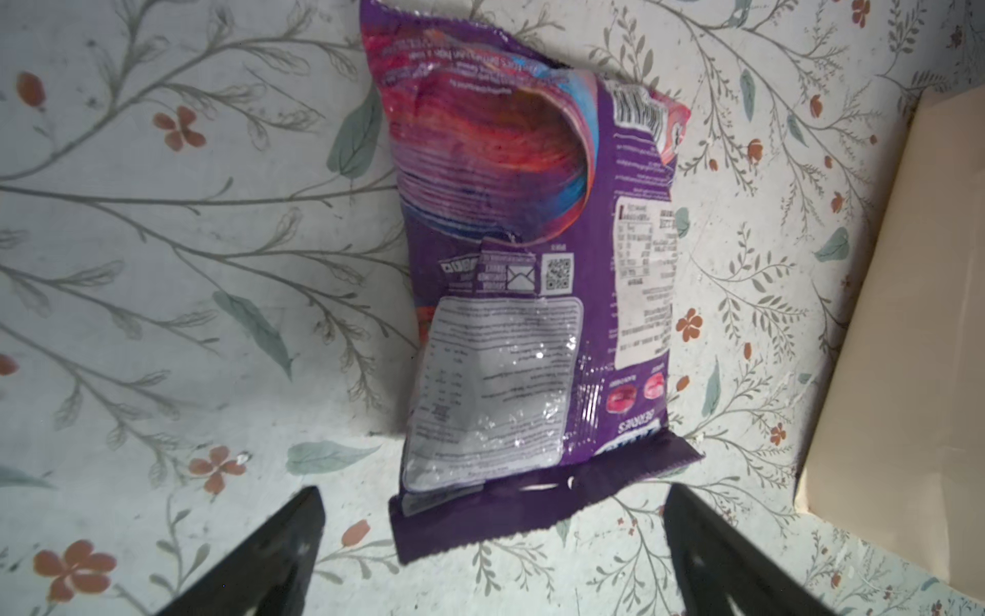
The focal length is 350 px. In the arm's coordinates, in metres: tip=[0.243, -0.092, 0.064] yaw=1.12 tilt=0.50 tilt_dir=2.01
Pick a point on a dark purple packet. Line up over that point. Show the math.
Dark purple packet: at (532, 277)
Spot straight below the gripper: (470, 470)
Offset right in the image ≈ 0.016 m
Offset up in the image ≈ 0.058 m
Image right, in the arm's axes = (cos(yaw), sin(yaw)) = (cos(1.12), sin(1.12)) = (0.436, 0.900)
Image up, in the arm's axes = (-sin(yaw), cos(yaw)) = (-0.900, 0.436)
Move = offset right × image right + offset up × image up = 0.016 × (0.436, 0.900) + 0.058 × (-0.900, 0.436) = (-0.045, 0.040) m
New position = tip + move = (0.243, -0.092) + (-0.045, 0.040) = (0.198, -0.052) m
Length of the move = √((-0.045)² + 0.040²) = 0.060 m
Lined up before the move (within 0.02 m)? 0.060 ≥ 0.02, so no
